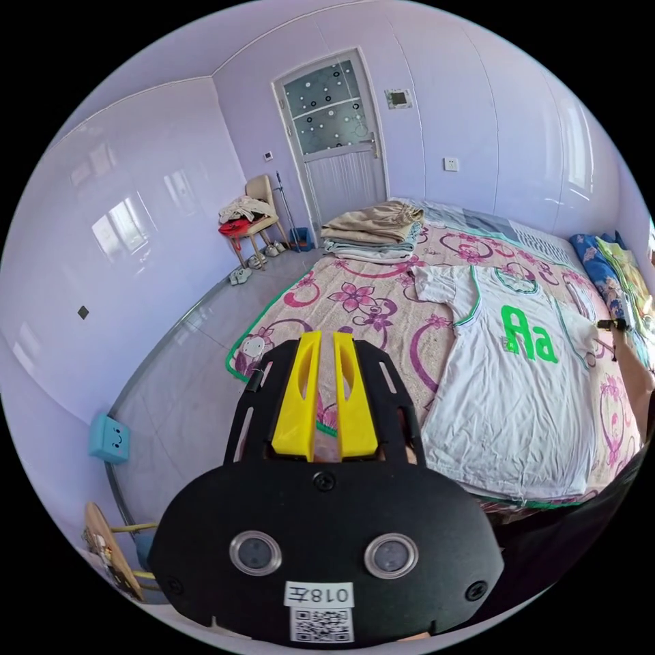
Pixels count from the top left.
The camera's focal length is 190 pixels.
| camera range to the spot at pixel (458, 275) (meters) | 0.77 |
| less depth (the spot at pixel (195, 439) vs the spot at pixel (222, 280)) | spot at pixel (195, 439) |
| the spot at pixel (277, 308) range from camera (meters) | 0.81 |
